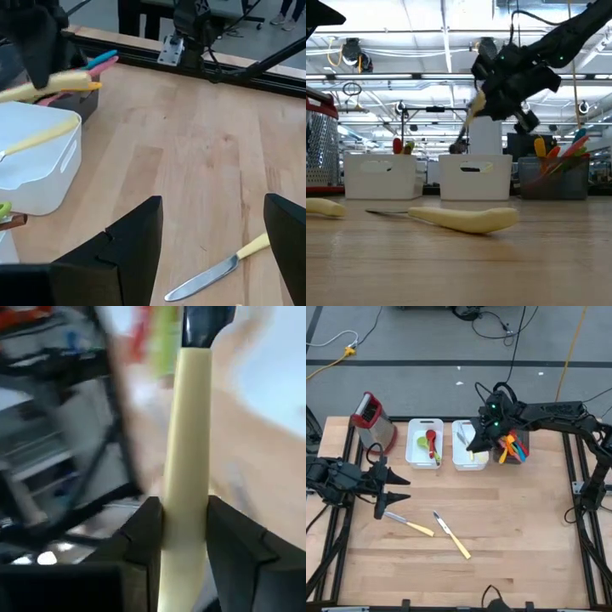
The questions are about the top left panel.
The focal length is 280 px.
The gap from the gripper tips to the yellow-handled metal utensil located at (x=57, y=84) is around 0.25 meters.
